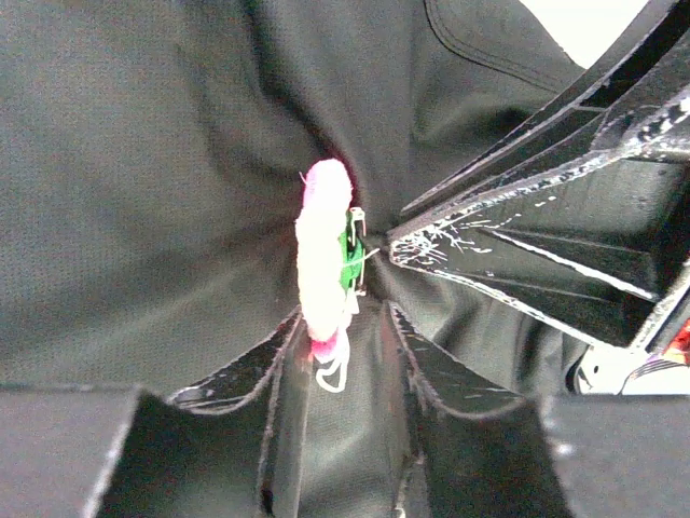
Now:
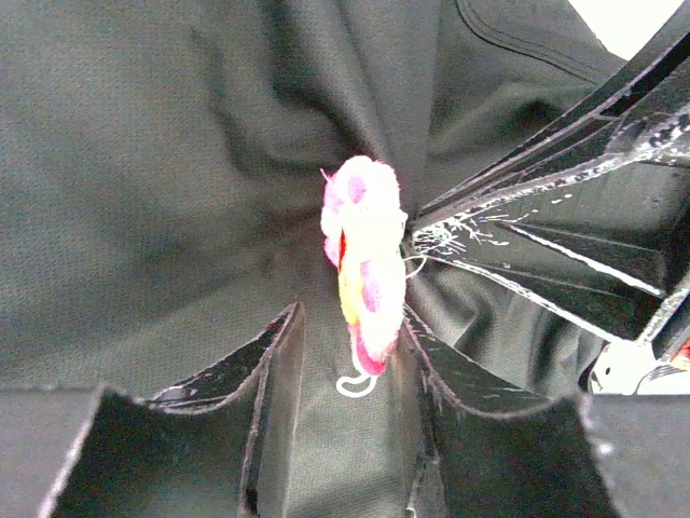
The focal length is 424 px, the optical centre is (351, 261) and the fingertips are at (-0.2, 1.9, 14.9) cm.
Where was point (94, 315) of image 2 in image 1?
[86, 312]
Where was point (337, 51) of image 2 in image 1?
[311, 57]
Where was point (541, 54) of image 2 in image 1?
[509, 68]
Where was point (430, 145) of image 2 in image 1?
[405, 149]
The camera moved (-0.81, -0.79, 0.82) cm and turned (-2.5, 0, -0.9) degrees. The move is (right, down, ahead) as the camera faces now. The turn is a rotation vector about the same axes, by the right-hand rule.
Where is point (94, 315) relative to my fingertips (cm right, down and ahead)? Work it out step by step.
In image 1: (86, 312)
Lens distortion: small
Without the rotation = (86, 312) rotated by (2.5, 0, 0.9) degrees = (86, 289)
Disparity in y = 289 - 315 = -26 px
Pixels from centre = 289 - 261 = 28 px
Depth = (focal length * move down - pixels from centre * move ahead) / disparity = (424 * (-0.79) - 28 * 0.82) / (-26) = (-334.96 - 22.96) / (-26) = -357.92 / (-26) = 13.8 cm
Right of the camera = (x - centre x) * depth / focal length = (94 - 351) * 13.8 / 424 = -8.4 cm
Down from the camera = (y - centre y) * depth / focal length = (315 - 261) * 13.8 / 424 = 1.8 cm
From the fingertips = (right, down, depth) - fingertips = (-8.4, 1.8, 13.8) - (-0.2, 1.9, 14.9) = (-8.2, -0.1, -1.1) cm
Would closing now pinch that exact spot? no
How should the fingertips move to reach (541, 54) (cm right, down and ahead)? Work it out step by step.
In image 1: (509, 68)
Lens distortion: small
Without the rotation = (509, 68) rotated by (2.5, 0, 0.9) degrees = (516, 48)
Disparity in x = 516 - 541 = -25 px
Pixels from centre = 516 - 351 = 165 px
Depth = (focal length * move right - pixels from centre * move ahead) / disparity = (424 * (-0.81) - 165 * 0.82) / (-25) = (-343.44 - 135.3) / (-25) = -478.74 / (-25) = 19.1 cm
Right of the camera ~ 8.7 cm
Down from the camera ~ -9.4 cm
From the fingertips = (right, down, depth) - fingertips = (8.7, -9.4, 19.1) - (-0.2, 1.9, 14.9) = (8.9, -11.3, 4.2) cm
Would closing now pinch that exact spot? no
